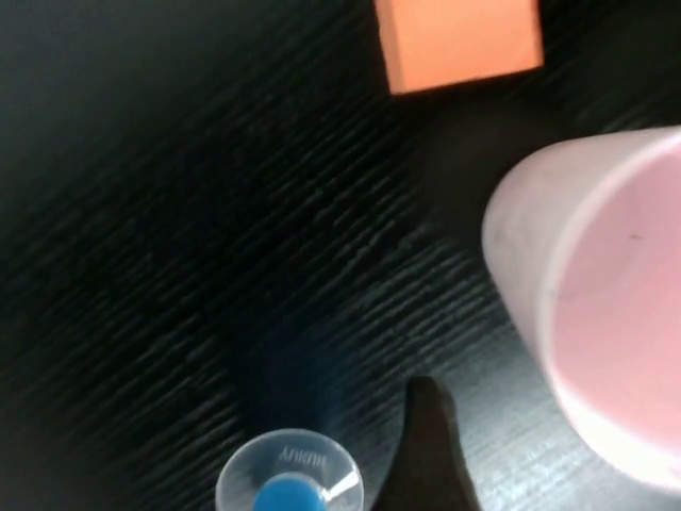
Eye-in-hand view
the spot at pixel [424, 431] z distance from camera (cm)	9.2
the spot at pixel [40, 111] z distance from camera (cm)	23.0
the spot at pixel [438, 170] z distance from camera (cm)	23.9
the spot at pixel [597, 235] z distance from camera (cm)	23.8
the spot at pixel [343, 292] z distance from camera (cm)	24.2
